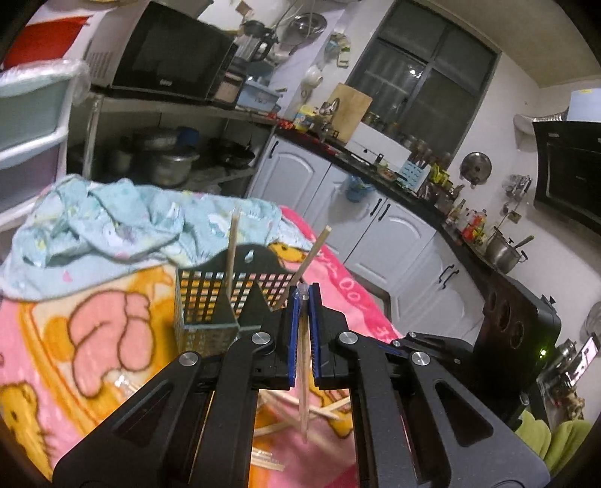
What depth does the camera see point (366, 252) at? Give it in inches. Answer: ~59.9 in
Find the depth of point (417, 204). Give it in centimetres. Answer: ~137.0 cm
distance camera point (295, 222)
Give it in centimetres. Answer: ~74.2 cm
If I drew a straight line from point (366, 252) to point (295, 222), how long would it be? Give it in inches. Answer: ~36.2 in
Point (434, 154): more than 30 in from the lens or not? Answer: Yes
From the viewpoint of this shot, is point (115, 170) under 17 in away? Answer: No
